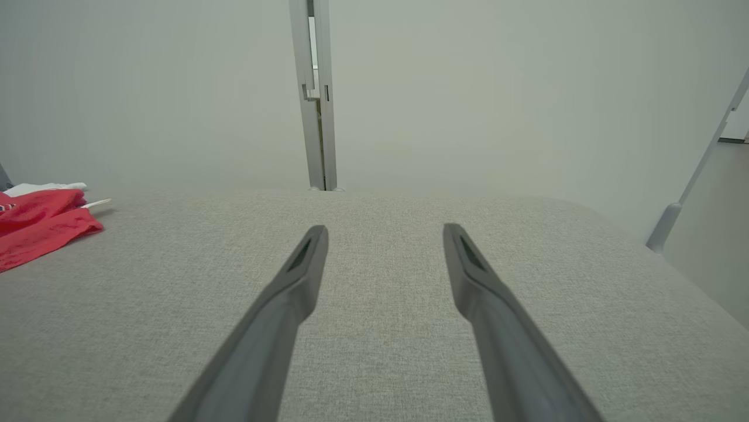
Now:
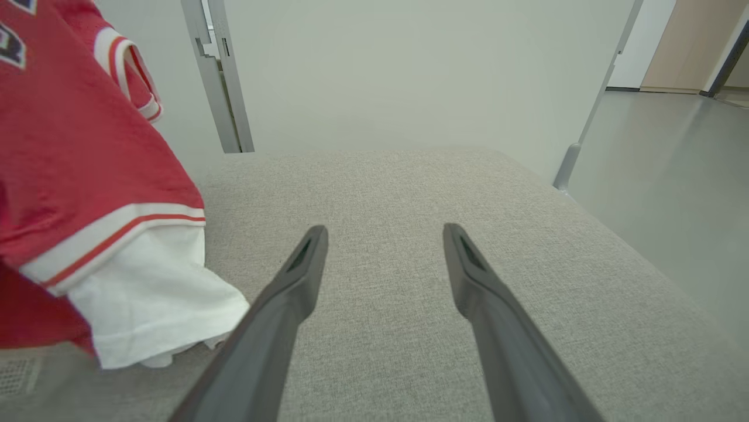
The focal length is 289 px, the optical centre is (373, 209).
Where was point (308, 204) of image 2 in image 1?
[406, 257]
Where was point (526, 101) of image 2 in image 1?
[621, 156]
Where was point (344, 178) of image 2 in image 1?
[438, 232]
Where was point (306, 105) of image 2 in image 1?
[389, 148]
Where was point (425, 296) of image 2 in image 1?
hidden
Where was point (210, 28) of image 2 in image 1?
[315, 73]
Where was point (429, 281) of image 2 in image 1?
hidden
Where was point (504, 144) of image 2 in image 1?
[592, 199]
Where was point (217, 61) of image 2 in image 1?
[318, 105]
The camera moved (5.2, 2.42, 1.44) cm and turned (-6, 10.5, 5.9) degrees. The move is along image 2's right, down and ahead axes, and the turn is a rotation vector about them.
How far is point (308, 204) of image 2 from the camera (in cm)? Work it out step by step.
In image 1: (406, 257)
Lens distortion: small
With the camera's turn undone = (406, 257) rotated by (6, -10.5, -5.9) degrees = (356, 225)
Disparity in x = 356 - 308 = 48 px
Pixels from centre = 356 - 373 = -17 px
Depth = (focal length * move right - pixels from centre * move ahead) / disparity = (289 * 5.2 - (-17) * 1.44) / 48 = (1502.8 - (-24.48)) / 48 = 1527.28 / 48 = 31.8 cm
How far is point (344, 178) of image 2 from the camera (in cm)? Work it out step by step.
In image 1: (438, 232)
Lens distortion: small
With the camera's turn undone = (438, 232) rotated by (6, -10.5, -5.9) degrees = (384, 198)
Disparity in x = 384 - 344 = 40 px
Pixels from centre = 384 - 373 = 11 px
Depth = (focal length * move right - pixels from centre * move ahead) / disparity = (289 * 5.2 - 11 * 1.44) / 40 = (1502.8 - 15.84) / 40 = 1486.96 / 40 = 37.2 cm
